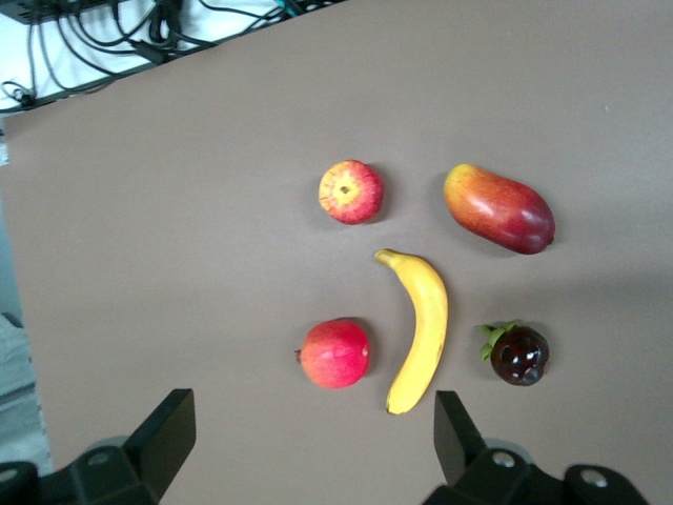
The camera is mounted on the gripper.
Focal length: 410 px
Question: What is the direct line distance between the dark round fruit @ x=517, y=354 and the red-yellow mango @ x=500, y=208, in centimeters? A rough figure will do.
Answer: 15

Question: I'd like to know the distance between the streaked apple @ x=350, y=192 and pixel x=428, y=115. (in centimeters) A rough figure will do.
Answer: 13

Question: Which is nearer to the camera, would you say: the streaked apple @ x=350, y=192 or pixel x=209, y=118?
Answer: streaked apple @ x=350, y=192

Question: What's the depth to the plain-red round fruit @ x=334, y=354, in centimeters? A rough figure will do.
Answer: 44

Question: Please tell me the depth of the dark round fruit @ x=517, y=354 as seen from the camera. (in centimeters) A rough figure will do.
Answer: 40

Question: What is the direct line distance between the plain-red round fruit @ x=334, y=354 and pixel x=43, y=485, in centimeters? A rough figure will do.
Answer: 35

